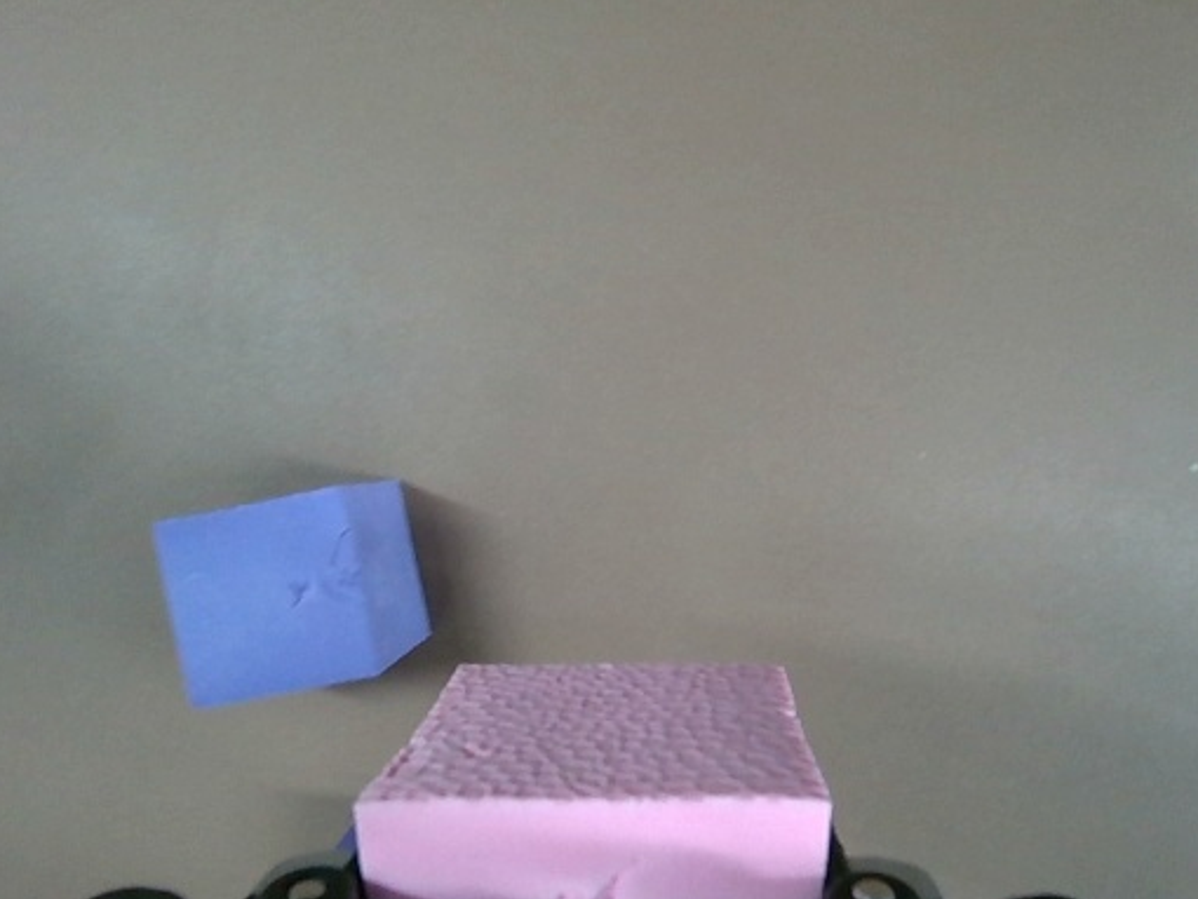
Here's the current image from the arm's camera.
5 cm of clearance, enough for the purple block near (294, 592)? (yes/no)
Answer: No
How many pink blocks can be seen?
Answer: There is one pink block.
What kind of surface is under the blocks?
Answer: They are above a plain, smooth, grey-brown surface.
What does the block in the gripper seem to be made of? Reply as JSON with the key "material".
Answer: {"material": "foam"}
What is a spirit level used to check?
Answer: Whether a surface is level or upright
